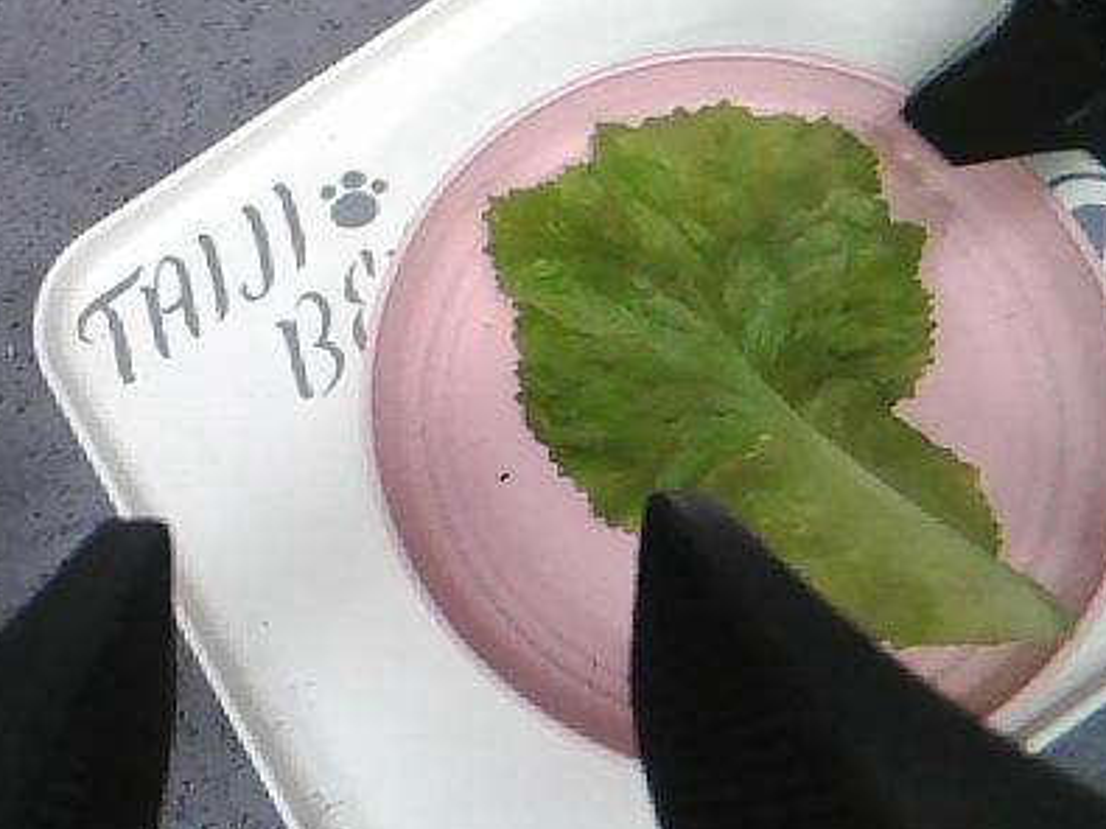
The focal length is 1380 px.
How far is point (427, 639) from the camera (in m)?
0.383
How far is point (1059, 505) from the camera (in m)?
0.362
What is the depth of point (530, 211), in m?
0.400
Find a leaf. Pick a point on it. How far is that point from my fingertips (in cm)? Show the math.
Where the fingertips would meet: at (399, 594), depth ≈ 12.0 cm
Leaf: at (723, 309), depth ≈ 37.7 cm
Ahead = object depth - fingertip depth = 37.7 - 12.0 = 25.7 cm
Right of the fingertips ≈ 8.9 cm
Down from the fingertips ≈ -1.4 cm
Distance = sqrt(ahead^2 + right^2 + down^2) = sqrt(25.7^2 + 8.9^2 + (-1.4)^2) = 27.2 cm
